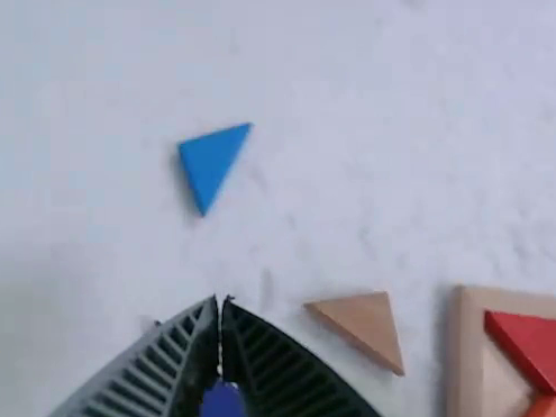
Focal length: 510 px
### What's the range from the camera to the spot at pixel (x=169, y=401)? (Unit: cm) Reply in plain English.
The range from the camera to the spot at pixel (x=169, y=401) is 9.0 cm.

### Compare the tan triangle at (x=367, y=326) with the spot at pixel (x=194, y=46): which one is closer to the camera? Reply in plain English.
Between the spot at pixel (x=194, y=46) and the tan triangle at (x=367, y=326), the nearer to the camera turns out to be the tan triangle at (x=367, y=326).

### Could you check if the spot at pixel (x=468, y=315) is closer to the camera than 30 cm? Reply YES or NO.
YES.

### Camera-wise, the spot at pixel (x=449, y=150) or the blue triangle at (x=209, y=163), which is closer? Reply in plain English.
In the depth comparison of the spot at pixel (x=449, y=150) and the blue triangle at (x=209, y=163), the closer one is the blue triangle at (x=209, y=163).

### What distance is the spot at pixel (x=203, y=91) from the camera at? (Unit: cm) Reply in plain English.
The range from the camera to the spot at pixel (x=203, y=91) is 22.6 cm.

